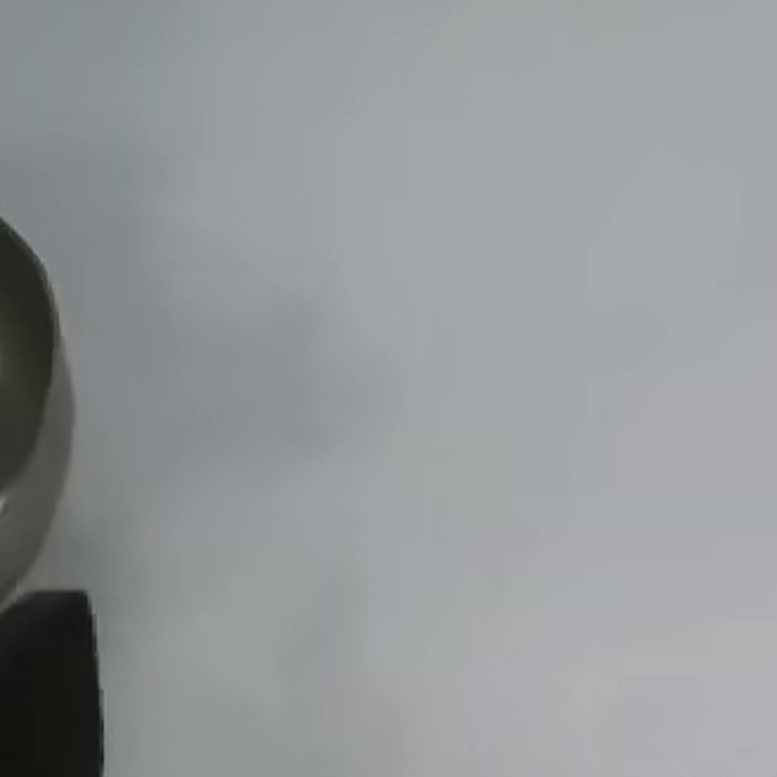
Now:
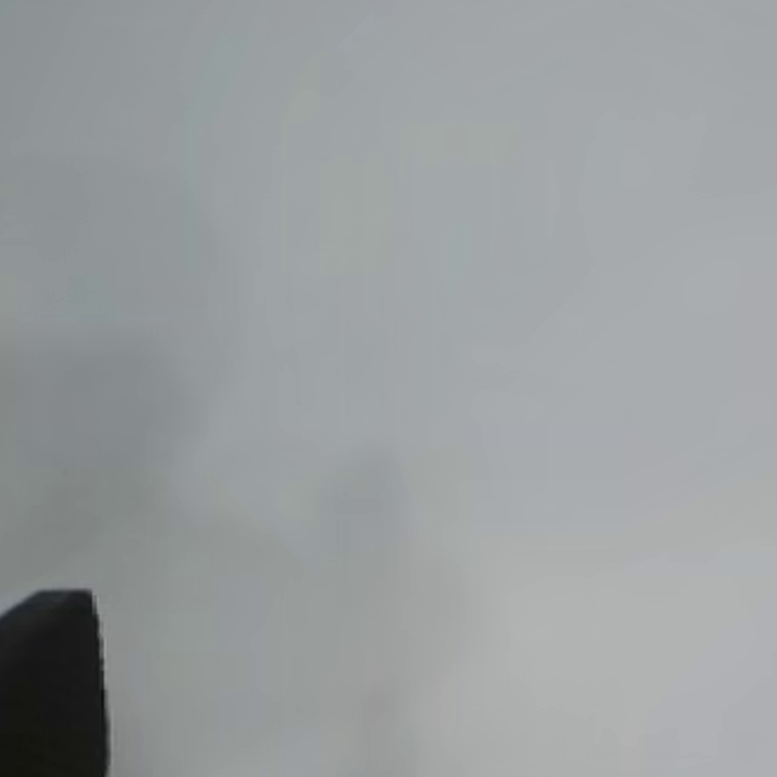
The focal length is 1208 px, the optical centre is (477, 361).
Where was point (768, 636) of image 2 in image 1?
[745, 694]
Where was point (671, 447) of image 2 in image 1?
[665, 518]
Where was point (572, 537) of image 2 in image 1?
[579, 603]
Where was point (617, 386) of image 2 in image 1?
[618, 458]
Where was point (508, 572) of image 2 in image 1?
[525, 637]
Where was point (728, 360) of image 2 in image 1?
[716, 432]
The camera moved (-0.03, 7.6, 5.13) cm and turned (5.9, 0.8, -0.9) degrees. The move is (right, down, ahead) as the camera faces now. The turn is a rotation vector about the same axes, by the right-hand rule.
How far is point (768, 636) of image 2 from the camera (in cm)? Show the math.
In image 1: (745, 694)
Lens distortion: small
With the camera's turn undone = (745, 694) rotated by (-5.9, -0.8, 0.9) degrees = (730, 835)
Shift in y = 835 − 636 = 199 px
Pixels from centre = 835 − 361 = 474 px
Depth = (focal length × move down − pixels from centre × move ahead) ÷ shift = (1208 × 7.6 − 474 × 5.13) ÷ 199 = (9180.8 − 2431.62) ÷ 199 = 6749.18 ÷ 199 = 33.9 cm
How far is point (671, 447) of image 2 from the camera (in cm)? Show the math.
In image 1: (665, 518)
Lens distortion: small
With the camera's turn undone = (665, 518) rotated by (-5.9, -0.8, 0.9) degrees = (648, 649)
Shift in y = 649 − 447 = 202 px
Pixels from centre = 649 − 361 = 288 px
Depth = (focal length × move down − pixels from centre × move ahead) ÷ shift = (1208 × 7.6 − 288 × 5.13) ÷ 202 = (9180.8 − 1477.44) ÷ 202 = 7703.36 ÷ 202 = 38.1 cm
